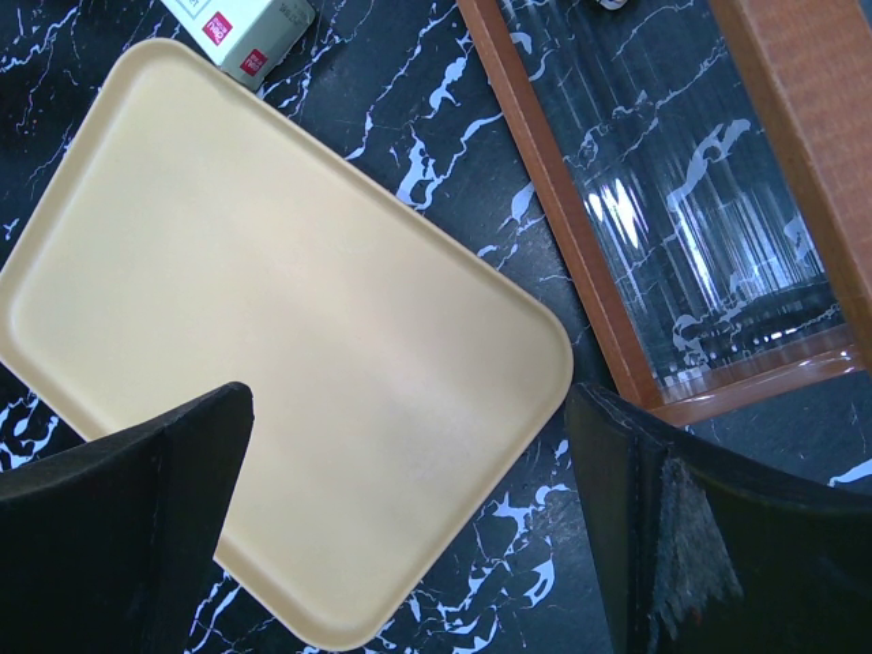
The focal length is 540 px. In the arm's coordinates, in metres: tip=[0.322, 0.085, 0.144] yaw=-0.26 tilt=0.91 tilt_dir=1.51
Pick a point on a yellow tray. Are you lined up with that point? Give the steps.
Yellow tray: pixel (200, 248)
Going straight down, the gripper lands at: (474, 367)
Gap right in the picture: about -0.157 m
Gap up in the picture: about 0.065 m
Picture right, in the arm's axes = (cos(yaw), sin(yaw)) = (cos(-0.26), sin(-0.26)) = (0.966, -0.257)
Picture up, in the arm's axes = (-sin(yaw), cos(yaw)) = (0.257, 0.966)
Move = gap right * picture right + gap up * picture up = -0.157 * (0.966, -0.257) + 0.065 * (0.257, 0.966) = (-0.135, 0.103) m
Goal = tip + move = (0.322, 0.085) + (-0.135, 0.103) = (0.187, 0.188) m
Distance to move = sqrt((-0.135)^2 + 0.103^2) = 0.170 m
Lined up (within 0.02 m)? 0.170 >= 0.02, so no
